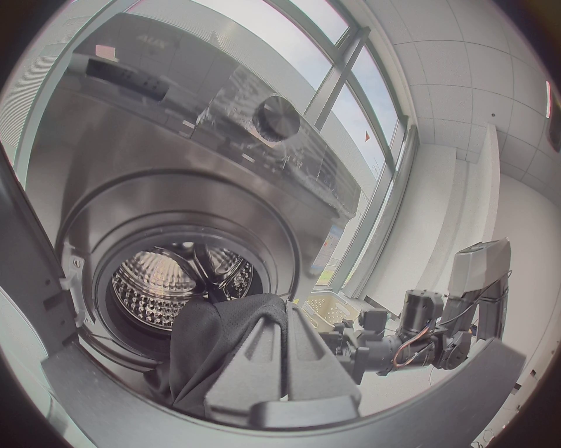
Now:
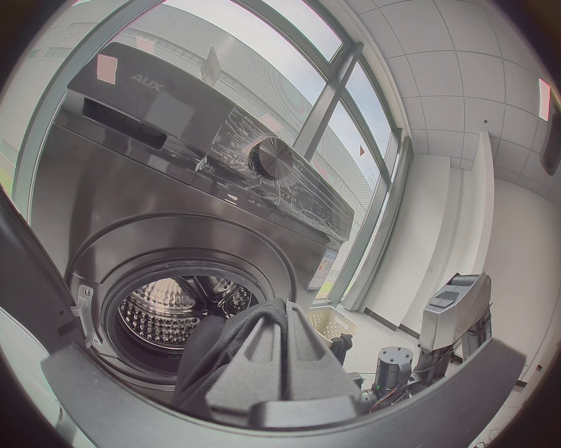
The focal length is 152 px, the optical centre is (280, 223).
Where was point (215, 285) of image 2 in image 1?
[216, 267]
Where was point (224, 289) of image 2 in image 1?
[225, 271]
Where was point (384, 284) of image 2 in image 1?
[385, 274]
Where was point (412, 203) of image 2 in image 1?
[415, 193]
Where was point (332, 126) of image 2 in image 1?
[335, 112]
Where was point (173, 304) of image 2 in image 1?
[173, 286]
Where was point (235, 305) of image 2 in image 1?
[236, 287]
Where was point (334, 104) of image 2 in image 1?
[339, 87]
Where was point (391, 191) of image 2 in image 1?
[395, 179]
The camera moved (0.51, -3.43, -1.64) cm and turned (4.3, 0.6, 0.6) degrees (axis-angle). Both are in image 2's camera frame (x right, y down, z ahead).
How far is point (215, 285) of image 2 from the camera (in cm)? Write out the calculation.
Same point in image 1: (216, 267)
Lens distortion: too large to triangulate
Depth by eye ≈ 54.8 cm
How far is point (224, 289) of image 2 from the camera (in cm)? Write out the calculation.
Same point in image 1: (225, 271)
Lens distortion: small
With the camera's turn undone = (225, 271) rotated by (-4.3, -0.6, -0.6) degrees = (222, 285)
Disparity in y = 285 − 289 = -4 px, too small to triangulate
Depth by eye ≈ 58.4 cm
